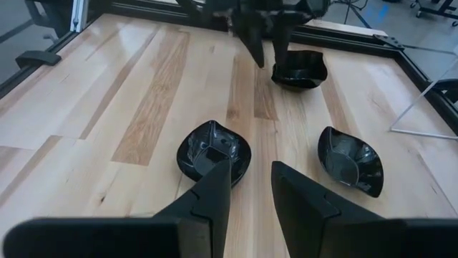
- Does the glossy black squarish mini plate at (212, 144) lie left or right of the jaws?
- left
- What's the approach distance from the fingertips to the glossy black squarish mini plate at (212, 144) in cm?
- 17.8 cm
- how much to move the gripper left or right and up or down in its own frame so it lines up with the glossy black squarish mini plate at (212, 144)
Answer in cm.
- 3.2 cm to the left, then 6.7 cm down
